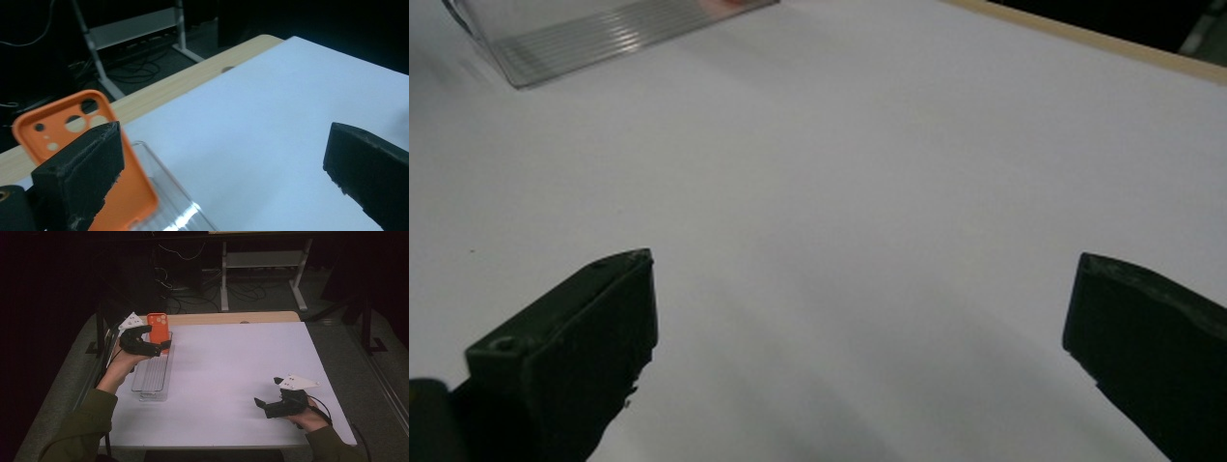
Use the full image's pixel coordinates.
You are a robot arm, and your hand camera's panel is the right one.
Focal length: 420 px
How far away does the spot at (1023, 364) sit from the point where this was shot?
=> 15.9 cm
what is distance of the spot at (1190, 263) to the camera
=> 19.2 cm
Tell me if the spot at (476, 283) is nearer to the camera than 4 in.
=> No
